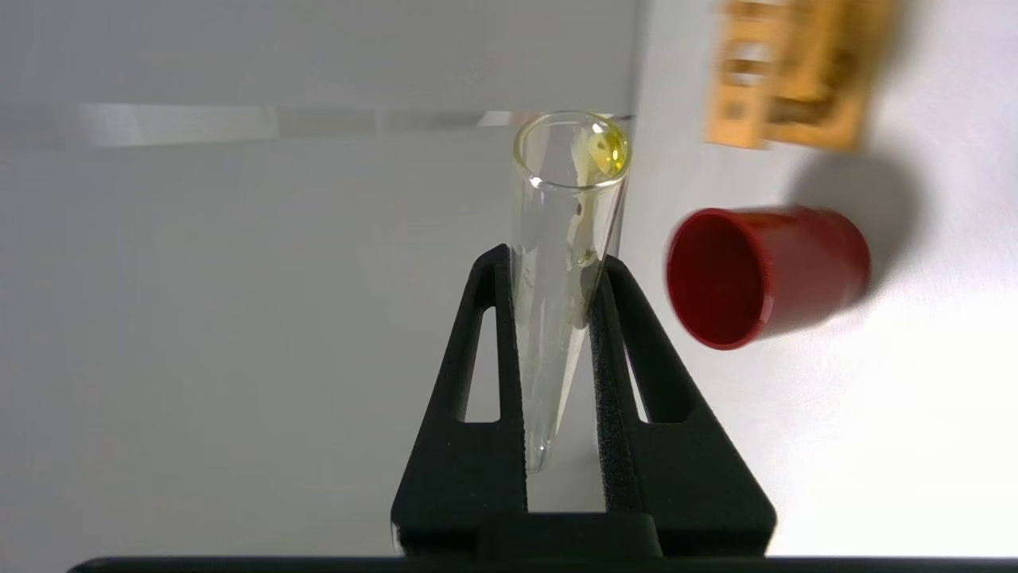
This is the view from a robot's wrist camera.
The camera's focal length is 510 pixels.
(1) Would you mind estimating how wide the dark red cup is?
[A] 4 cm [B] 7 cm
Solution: [B] 7 cm
